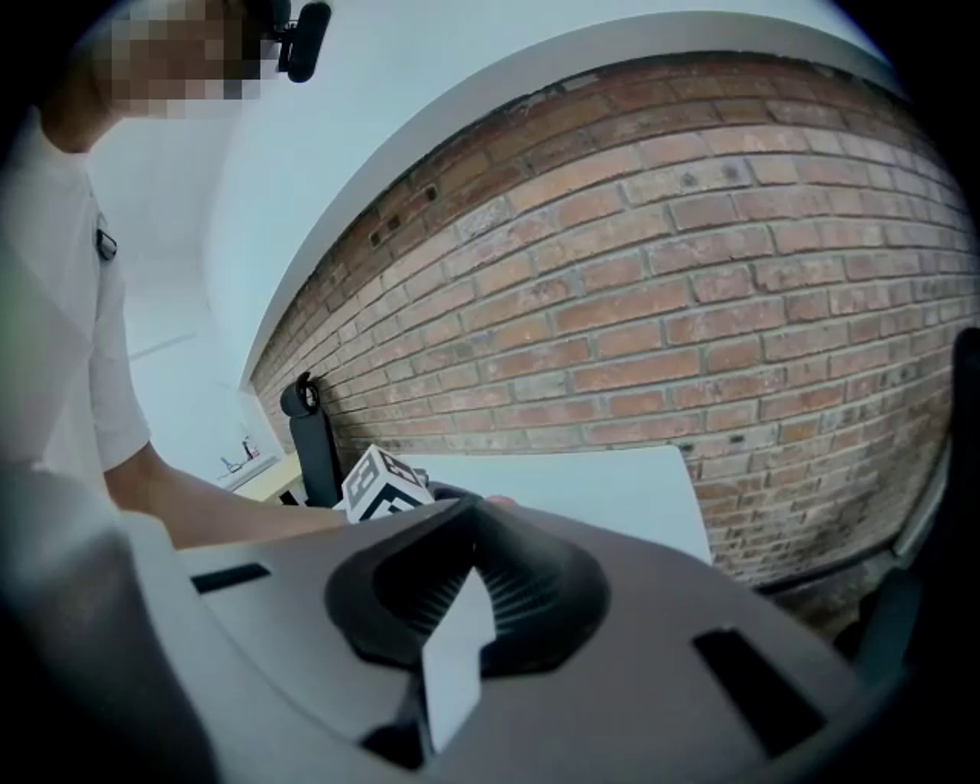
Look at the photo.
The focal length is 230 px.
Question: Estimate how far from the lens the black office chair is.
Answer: 29.9in.

